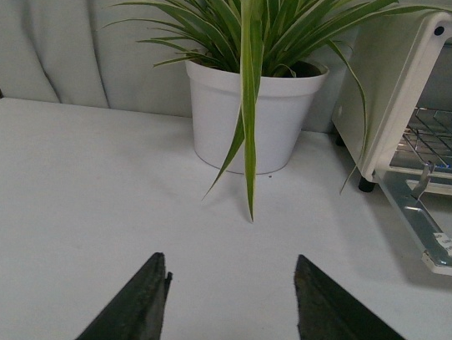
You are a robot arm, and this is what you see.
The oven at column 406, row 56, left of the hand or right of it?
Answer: The answer is right.
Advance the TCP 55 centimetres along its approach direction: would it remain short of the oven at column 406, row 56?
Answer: Nope
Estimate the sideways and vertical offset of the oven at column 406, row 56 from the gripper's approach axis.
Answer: It's 19.7 centimetres right and 3.0 centimetres up.
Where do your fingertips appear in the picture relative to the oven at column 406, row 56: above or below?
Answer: The fingertips appear below the oven at column 406, row 56 in the picture.
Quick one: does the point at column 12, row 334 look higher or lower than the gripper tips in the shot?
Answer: In the shot, the point at column 12, row 334 appears lower than the gripper tips.
